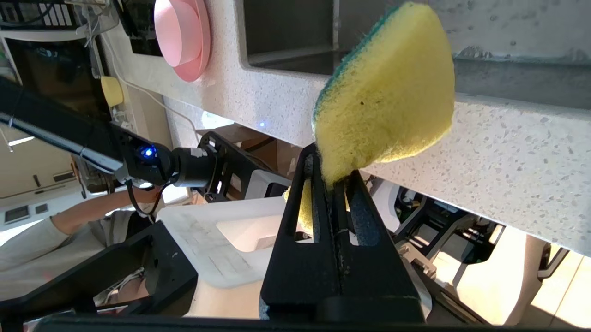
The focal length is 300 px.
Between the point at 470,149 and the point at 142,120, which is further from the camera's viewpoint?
the point at 142,120

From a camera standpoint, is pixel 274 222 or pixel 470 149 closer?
pixel 470 149

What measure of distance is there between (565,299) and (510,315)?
0.793 feet

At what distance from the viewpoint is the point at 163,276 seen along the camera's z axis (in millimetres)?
268

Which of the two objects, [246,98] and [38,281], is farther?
[38,281]

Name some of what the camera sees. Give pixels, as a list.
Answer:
- sponge (388, 87)

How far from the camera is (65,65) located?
1.152 meters

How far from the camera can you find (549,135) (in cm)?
21.7

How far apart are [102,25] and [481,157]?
107.5 cm

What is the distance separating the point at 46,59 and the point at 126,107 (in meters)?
0.314

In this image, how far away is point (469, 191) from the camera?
0.884 ft

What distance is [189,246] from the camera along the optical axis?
28.7 centimetres

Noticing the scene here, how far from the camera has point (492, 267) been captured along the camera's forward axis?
0.887m

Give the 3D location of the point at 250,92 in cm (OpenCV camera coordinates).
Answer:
(-7.6, -12.0, 49.0)

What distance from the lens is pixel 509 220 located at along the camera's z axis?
0.819 ft

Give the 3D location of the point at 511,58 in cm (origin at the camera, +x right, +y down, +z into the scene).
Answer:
(28.2, -14.0, 38.6)

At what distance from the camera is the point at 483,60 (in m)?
0.409

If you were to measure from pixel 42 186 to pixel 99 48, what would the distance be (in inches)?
97.72
